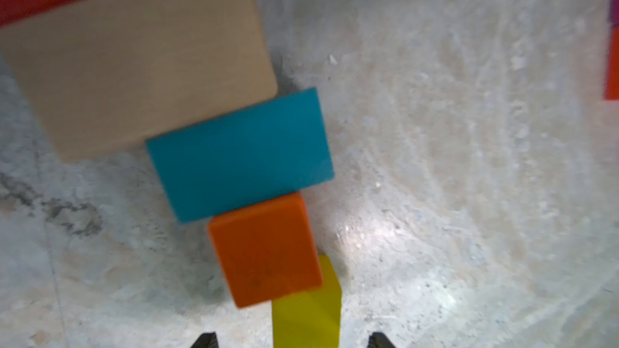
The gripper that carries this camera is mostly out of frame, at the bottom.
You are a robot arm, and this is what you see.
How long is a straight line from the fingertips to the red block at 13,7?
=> Around 0.121 m.
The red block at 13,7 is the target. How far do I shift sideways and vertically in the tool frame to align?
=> Left by 0.066 m / up by 0.101 m.
